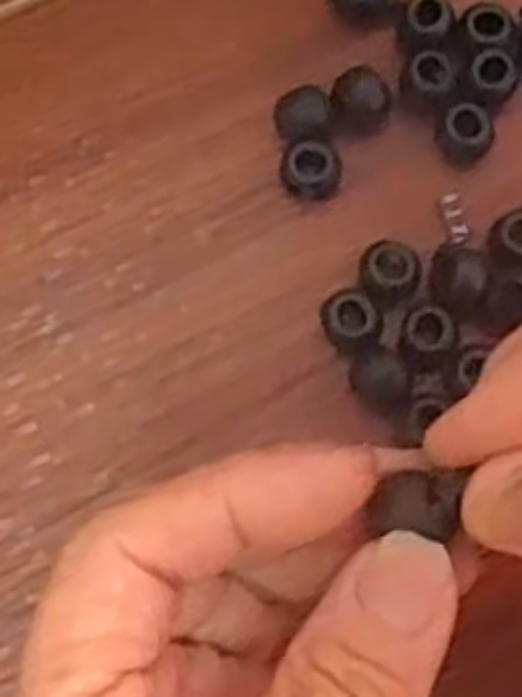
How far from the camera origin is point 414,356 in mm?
290

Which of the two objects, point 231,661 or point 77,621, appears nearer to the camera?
point 77,621

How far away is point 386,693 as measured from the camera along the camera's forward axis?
19.1 centimetres

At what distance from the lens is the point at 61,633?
0.605ft

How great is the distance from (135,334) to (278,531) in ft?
0.41

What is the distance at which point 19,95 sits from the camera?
323mm

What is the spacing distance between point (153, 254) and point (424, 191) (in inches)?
2.90

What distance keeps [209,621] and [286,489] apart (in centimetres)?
3.7

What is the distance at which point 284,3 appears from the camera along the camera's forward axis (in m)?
0.32

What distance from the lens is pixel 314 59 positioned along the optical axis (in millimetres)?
320

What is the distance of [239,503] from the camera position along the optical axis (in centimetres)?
19.2

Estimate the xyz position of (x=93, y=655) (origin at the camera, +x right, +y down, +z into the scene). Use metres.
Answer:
(-0.025, 0.046, 0.184)

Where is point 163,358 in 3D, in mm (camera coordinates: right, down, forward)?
(-25, 2, 311)

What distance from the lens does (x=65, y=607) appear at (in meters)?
0.19

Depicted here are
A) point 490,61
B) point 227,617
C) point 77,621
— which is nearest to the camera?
point 77,621

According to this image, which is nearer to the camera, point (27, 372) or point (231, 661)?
point (231, 661)

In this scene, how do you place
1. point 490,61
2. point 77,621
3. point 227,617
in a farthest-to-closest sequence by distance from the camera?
point 490,61 → point 227,617 → point 77,621

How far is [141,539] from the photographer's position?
0.19 meters

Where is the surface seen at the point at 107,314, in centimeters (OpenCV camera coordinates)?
(-4.0, -0.9, 31.3)

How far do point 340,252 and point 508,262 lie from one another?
0.04 metres

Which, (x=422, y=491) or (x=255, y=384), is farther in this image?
(x=255, y=384)

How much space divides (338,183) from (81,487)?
101mm

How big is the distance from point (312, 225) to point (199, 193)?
32mm
